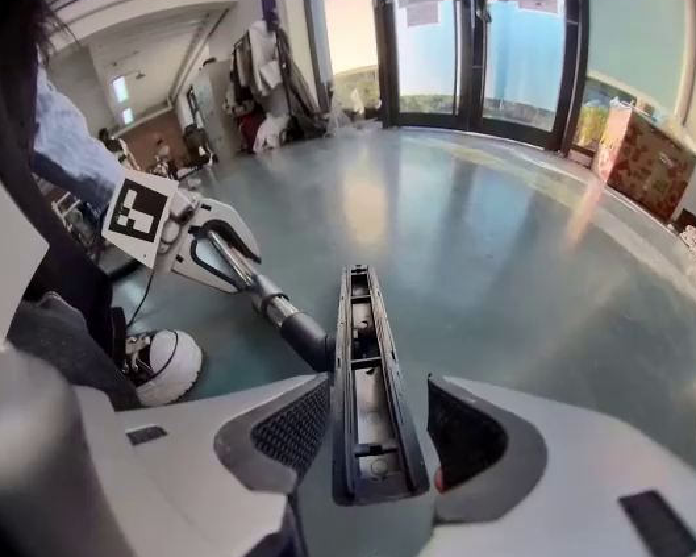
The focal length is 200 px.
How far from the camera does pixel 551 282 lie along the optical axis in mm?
228

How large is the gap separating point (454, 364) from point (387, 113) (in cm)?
227.1

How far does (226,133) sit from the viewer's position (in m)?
2.40

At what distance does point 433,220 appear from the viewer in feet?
1.29

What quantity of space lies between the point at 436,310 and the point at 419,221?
22.4 centimetres

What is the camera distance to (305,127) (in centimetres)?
183.4

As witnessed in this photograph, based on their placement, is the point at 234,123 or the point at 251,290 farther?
the point at 234,123

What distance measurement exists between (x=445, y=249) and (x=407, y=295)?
127 millimetres

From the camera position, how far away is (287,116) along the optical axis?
1.85 metres

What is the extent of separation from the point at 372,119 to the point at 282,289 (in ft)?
7.25

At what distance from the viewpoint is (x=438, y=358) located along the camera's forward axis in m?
0.20

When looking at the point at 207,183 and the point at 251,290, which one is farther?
the point at 207,183

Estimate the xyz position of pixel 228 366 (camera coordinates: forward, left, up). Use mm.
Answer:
(241, 163, -116)

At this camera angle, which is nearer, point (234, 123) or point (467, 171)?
point (467, 171)

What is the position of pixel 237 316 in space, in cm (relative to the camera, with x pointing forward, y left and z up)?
(30.1, 17.6, -5.9)

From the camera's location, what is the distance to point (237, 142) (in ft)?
7.88

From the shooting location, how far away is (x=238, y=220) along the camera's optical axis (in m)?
0.26
